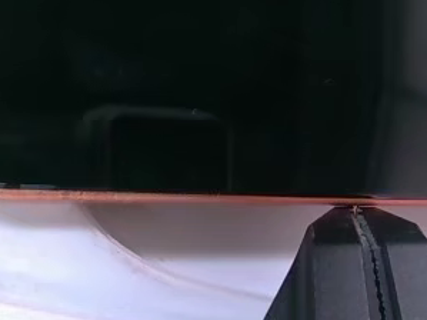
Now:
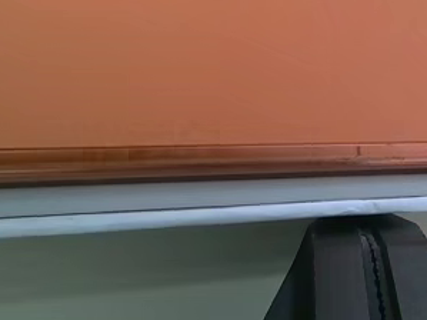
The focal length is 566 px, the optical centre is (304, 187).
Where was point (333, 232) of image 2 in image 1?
on the gripper
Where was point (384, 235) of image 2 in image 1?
on the gripper
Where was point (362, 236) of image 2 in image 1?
on the gripper
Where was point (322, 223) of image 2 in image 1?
on the gripper
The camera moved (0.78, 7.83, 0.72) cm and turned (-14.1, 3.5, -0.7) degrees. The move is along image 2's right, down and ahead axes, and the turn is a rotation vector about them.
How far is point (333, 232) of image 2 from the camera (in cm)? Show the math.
Same point in image 1: it moves with the camera, so can't triangulate
Estimated depth ≈ 8.4 cm
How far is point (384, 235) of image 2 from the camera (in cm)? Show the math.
Same point in image 1: it moves with the camera, so can't triangulate
Estimated depth ≈ 8.2 cm
